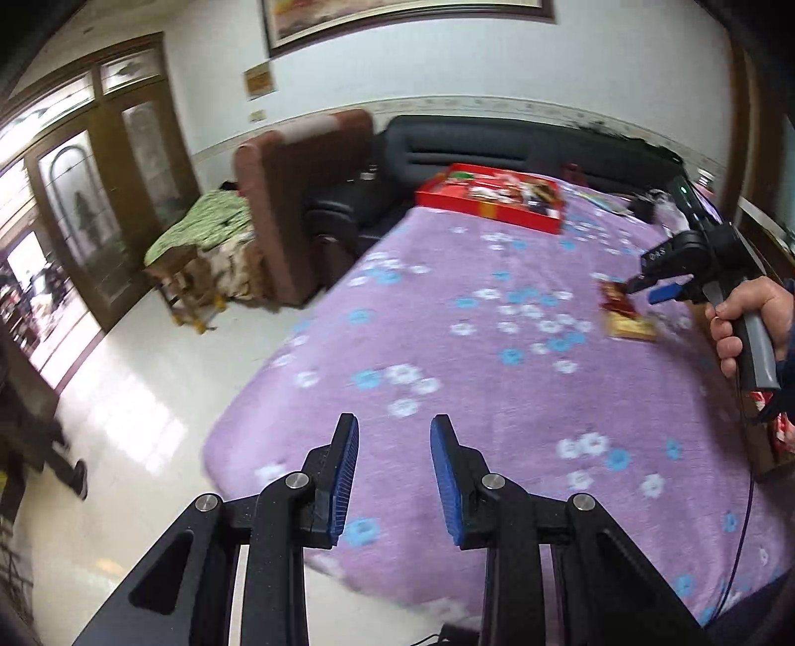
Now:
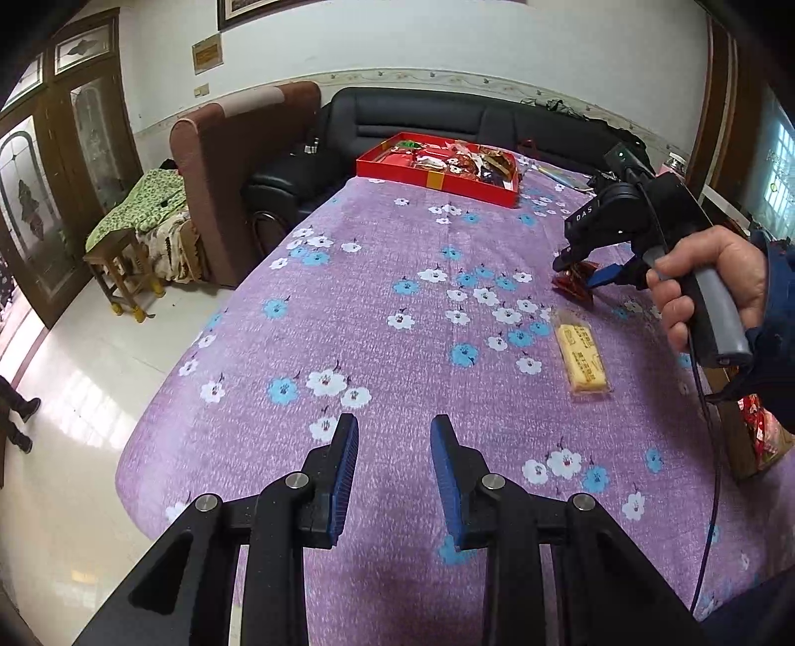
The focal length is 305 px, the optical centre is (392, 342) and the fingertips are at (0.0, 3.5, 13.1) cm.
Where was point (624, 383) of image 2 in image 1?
[649, 384]
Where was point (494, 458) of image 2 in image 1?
[534, 436]
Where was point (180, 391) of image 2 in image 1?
[276, 378]
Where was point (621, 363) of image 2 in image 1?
[648, 367]
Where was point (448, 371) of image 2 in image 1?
[500, 368]
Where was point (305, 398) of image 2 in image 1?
[386, 385]
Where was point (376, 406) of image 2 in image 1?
[442, 392]
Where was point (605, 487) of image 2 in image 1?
[626, 467]
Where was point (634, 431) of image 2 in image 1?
[655, 423]
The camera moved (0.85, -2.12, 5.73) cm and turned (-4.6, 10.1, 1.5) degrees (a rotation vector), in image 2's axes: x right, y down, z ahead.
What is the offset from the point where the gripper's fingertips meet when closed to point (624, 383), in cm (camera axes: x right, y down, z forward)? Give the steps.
In image 1: (649, 384)
Lens distortion: too large to triangulate
Estimated depth ≈ 21.4 cm
Right of the camera ≈ 20.8 cm
Down from the camera ≈ 3.7 cm
Offset = (right, down, depth) - fingertips = (20.8, 3.7, 21.4) - (0.0, 3.5, 13.1) = (20.8, 0.2, 8.3) cm
Between the fingers? no
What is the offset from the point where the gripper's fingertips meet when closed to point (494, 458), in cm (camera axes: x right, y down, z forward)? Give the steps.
In image 1: (534, 436)
Lens distortion: large, but it has little effect on this depth
Without the rotation = (534, 436) rotated by (4.6, -10.1, -1.5) degrees = (473, 402)
Disparity in y = 402 - 458 = -56 px
Pixels from centre = 402 - 342 = 60 px
Depth = (focal length × move down - pixels from centre × move ahead) / disparity = (305 × (-2.12) - 60 × 5.73) / (-56) = (-646.6 - 343.8) / (-56) = -990.4 / (-56) = 17.7 cm
Right of the camera ≈ 6.5 cm
Down from the camera ≈ 7.4 cm
Offset = (right, down, depth) - fingertips = (6.5, 7.4, 17.7) - (0.0, 3.5, 13.1) = (6.5, 3.9, 4.6) cm
Between the fingers? no
